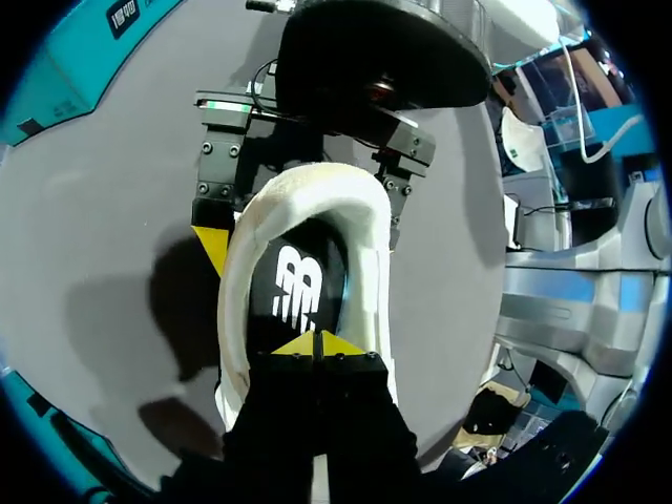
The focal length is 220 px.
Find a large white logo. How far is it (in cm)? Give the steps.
Location: (299, 275)
Edges: (293, 328), (301, 259)
Size in pixels = sqrt((301 - 293)^2 + (328 - 259)^2) = 69 px
Actual size: about 4.4 cm
Depth = focal length * actual size / size in pixels = 220 * 4.4 / 69 = 14.0 cm
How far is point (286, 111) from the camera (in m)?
0.09
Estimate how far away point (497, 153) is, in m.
0.30
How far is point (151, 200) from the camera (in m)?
0.13
